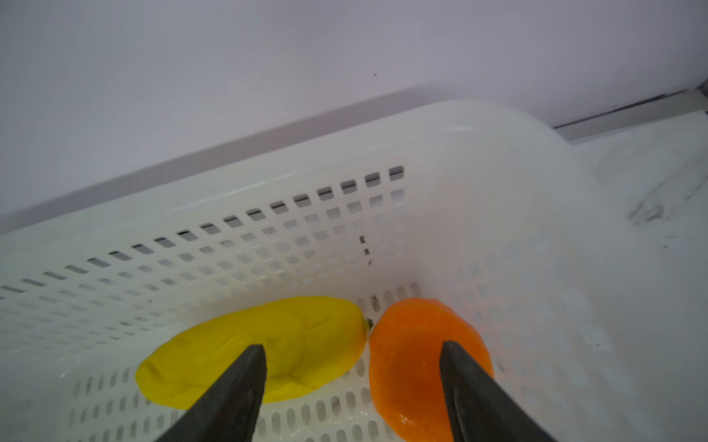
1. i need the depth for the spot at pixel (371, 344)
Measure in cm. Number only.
12.6
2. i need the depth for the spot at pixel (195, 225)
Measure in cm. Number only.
10.5
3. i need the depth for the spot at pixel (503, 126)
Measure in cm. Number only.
9.0
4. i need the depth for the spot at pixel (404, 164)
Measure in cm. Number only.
10.3
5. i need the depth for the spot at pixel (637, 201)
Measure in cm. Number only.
17.4
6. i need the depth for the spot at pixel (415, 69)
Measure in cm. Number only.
13.7
